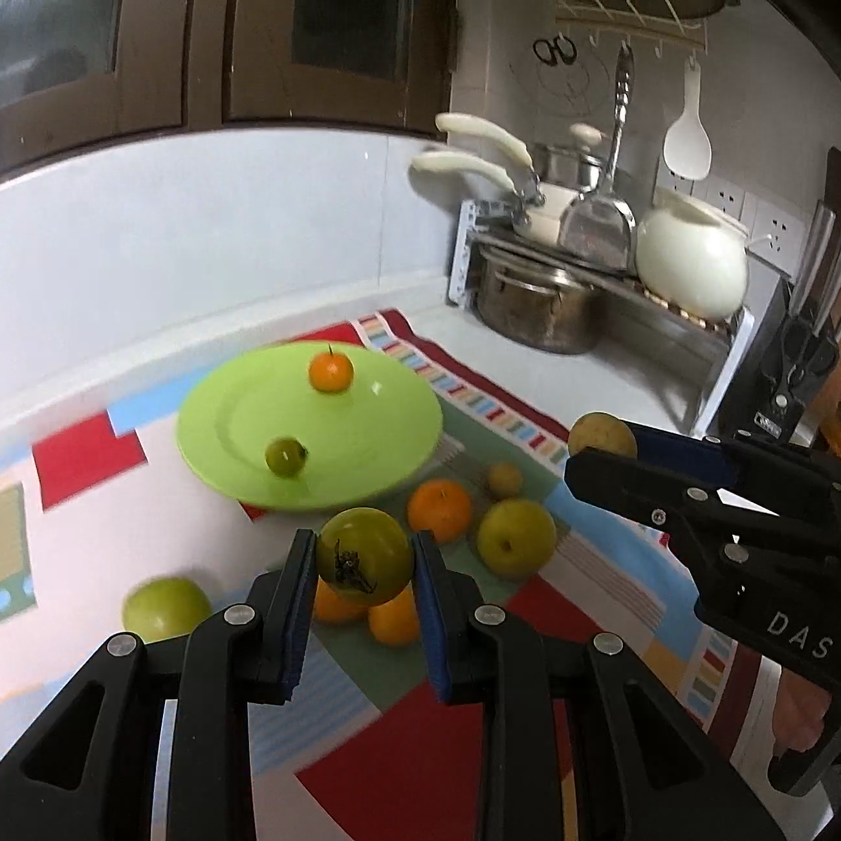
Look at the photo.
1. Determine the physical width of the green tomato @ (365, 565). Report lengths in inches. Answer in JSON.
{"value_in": 1.1}
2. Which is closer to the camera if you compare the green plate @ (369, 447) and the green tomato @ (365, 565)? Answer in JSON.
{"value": "green tomato"}
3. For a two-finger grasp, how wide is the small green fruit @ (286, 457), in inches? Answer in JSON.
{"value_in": 1.1}
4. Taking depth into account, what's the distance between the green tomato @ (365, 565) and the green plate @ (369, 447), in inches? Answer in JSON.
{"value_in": 8.3}
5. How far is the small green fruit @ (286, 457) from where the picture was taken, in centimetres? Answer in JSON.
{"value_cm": 27.2}
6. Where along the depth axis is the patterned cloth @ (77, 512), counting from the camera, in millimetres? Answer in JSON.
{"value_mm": 248}
